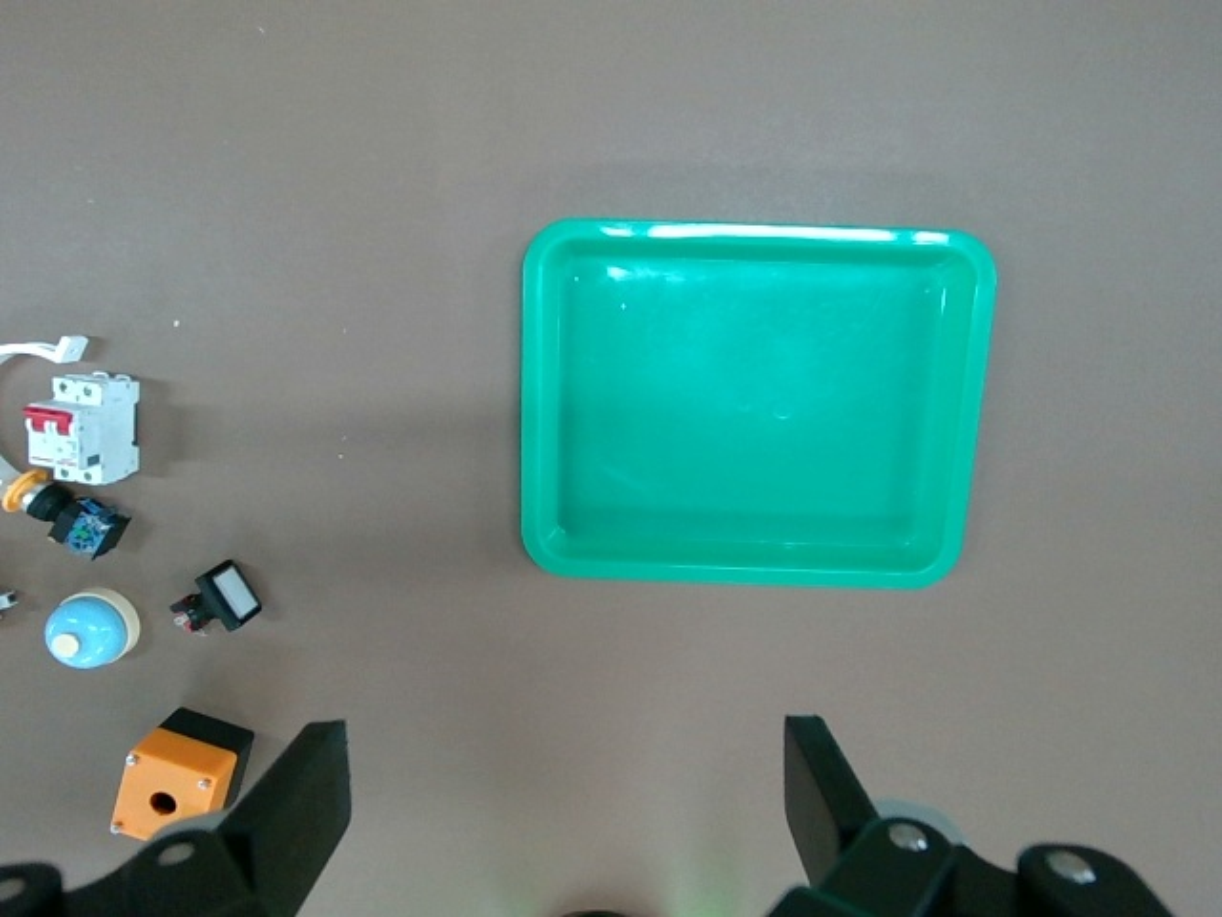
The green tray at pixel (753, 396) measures 33.0 cm across.
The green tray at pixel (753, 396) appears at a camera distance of 56.0 cm.
